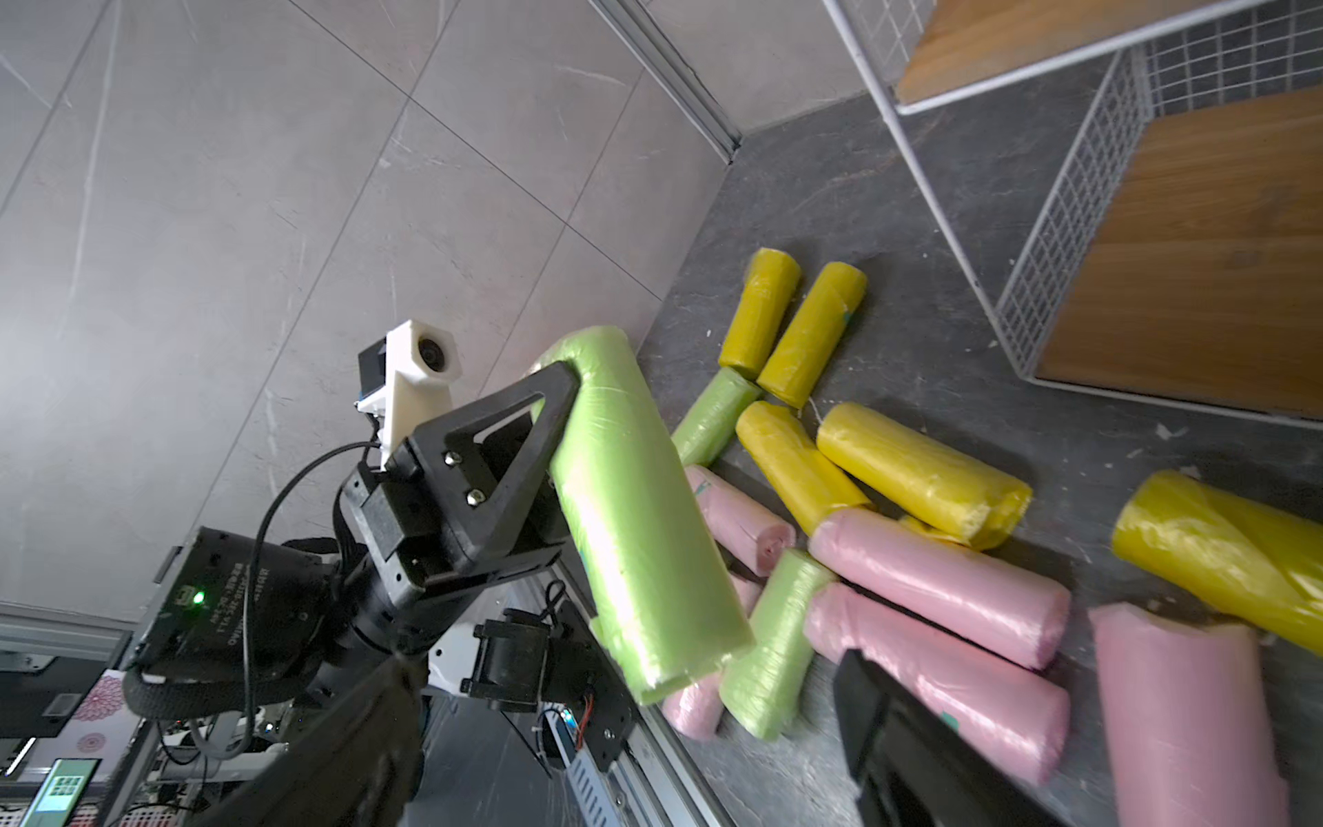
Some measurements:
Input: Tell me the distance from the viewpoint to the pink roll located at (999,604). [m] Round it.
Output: Approximately 0.26 metres.
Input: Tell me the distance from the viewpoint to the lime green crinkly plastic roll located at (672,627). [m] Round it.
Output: Approximately 0.14 metres.
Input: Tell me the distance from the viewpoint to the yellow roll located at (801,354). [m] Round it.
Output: Approximately 0.45 metres.
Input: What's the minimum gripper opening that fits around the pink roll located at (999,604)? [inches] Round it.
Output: Something like 2 inches.
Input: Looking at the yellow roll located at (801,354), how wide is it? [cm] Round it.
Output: I'd estimate 5 centimetres.
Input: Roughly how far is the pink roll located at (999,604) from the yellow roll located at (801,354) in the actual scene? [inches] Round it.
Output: The distance is about 10 inches.
